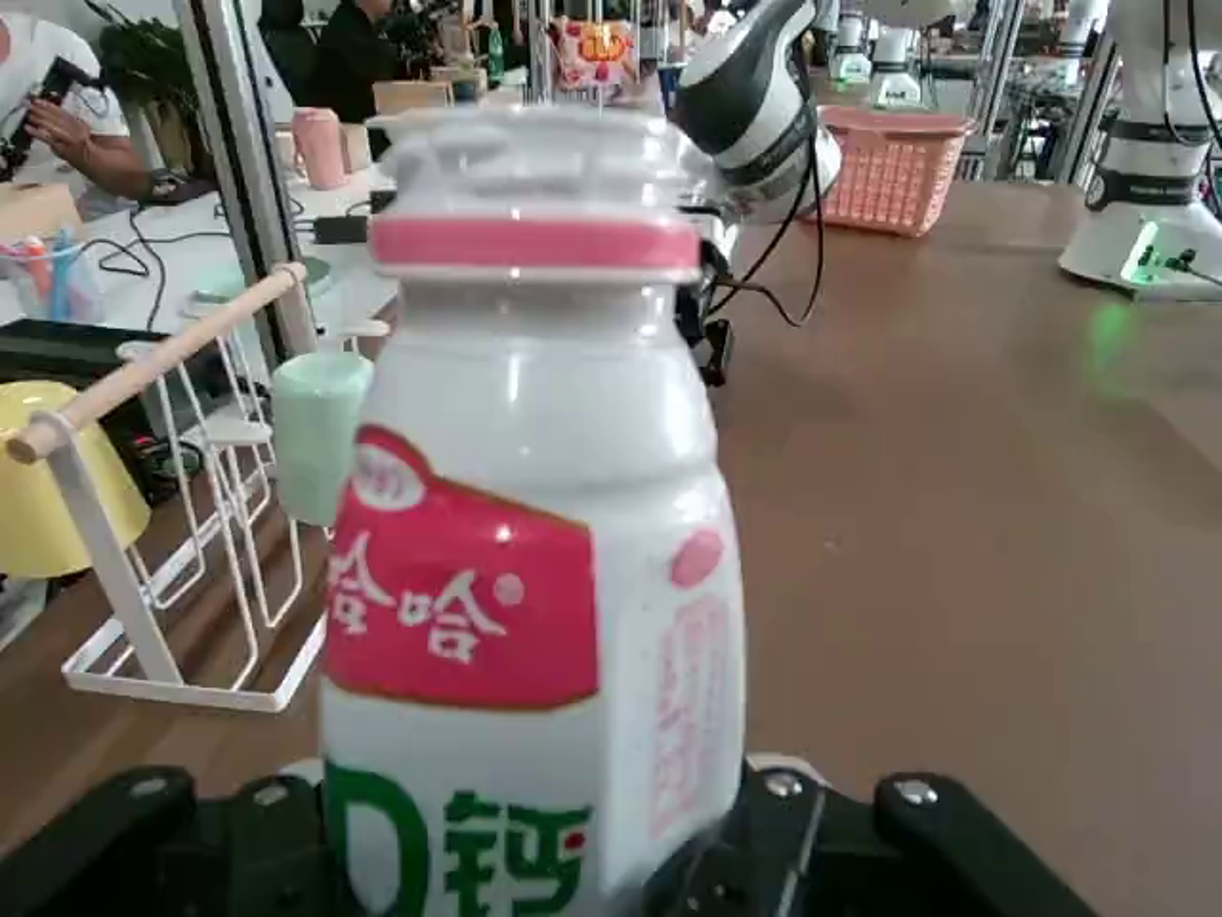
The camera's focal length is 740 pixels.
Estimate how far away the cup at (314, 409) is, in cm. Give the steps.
Real size ≈ 9.8 cm
Endpoints: (288, 515), (329, 351)
Size in the image = √((329 − 288)² + (515 − 351)²) = 169 px
Depth = focal length × real size ÷ size in the image = 740 × 9.8 ÷ 169 = 42.9 cm
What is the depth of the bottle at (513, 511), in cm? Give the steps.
Real size ≈ 4.6 cm
Endpoints: (340, 511), (730, 511)
Size in the image = 730 − 340 = 390 px
Depth = focal length × real size ÷ size in the image = 740 × 4.6 ÷ 390 = 8.7 cm
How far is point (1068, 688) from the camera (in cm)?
43.0
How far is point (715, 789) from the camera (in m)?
0.098
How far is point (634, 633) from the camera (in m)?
0.084
